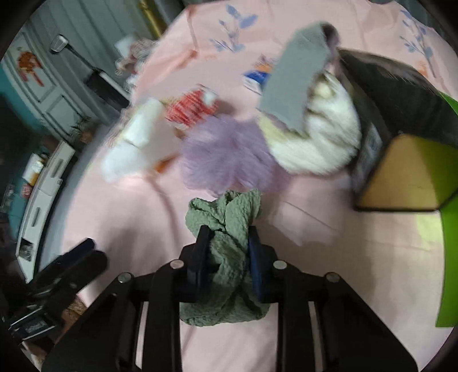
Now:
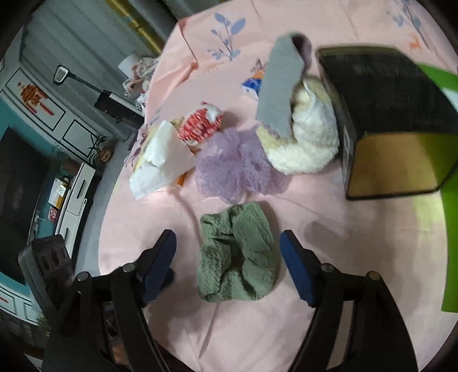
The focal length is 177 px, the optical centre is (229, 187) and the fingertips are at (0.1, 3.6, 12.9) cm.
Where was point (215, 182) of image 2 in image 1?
[203, 170]
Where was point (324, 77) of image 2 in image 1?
[344, 76]
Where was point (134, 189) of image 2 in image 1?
[106, 170]
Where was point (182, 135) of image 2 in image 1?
[171, 115]
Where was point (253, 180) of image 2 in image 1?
[251, 174]
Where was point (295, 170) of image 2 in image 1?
[302, 168]
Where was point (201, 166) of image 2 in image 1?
[188, 153]
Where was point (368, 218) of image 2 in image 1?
[373, 231]
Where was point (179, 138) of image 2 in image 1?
[167, 119]
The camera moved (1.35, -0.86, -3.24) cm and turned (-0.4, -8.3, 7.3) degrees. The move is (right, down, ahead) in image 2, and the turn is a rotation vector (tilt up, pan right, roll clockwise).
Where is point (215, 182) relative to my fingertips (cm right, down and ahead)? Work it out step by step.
Same point in image 1: (203, 170)
Lens distortion: small
Without the rotation = (203, 170) rotated by (0.4, 8.3, -7.3) degrees = (227, 171)
Disparity in x = 227 - 215 = 12 px
Pixels from centre = 227 - 229 = -2 px
Depth = (focal length * move right - pixels from centre * move ahead) / disparity = (177 * 1.35 - (-2) * (-3.24)) / 12 = (238.95 - 6.48) / 12 = 232.47 / 12 = 19.4 cm
Right of the camera = (x - centre x) * depth / focal length = (215 - 229) * 19.4 / 177 = -1.5 cm
Down from the camera = (y - centre y) * depth / focal length = (182 - 187) * 19.4 / 177 = -0.5 cm
From the fingertips = (right, down, depth) - fingertips = (-1.5, -0.5, 19.4) - (0.1, 3.6, 12.9) = (-1.6, -4.1, 6.5) cm
Would closing now pinch that exact spot? no
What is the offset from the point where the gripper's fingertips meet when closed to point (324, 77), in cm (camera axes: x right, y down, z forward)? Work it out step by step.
Same point in image 1: (344, 76)
Lens distortion: too large to triangulate
Depth ≈ 12.1 cm
Right of the camera ≈ 8.7 cm
Down from the camera ≈ -10.1 cm
From the fingertips = (right, down, depth) - fingertips = (8.7, -10.1, 12.1) - (0.1, 3.6, 12.9) = (8.6, -13.7, -0.8) cm
Would closing now pinch that exact spot? no
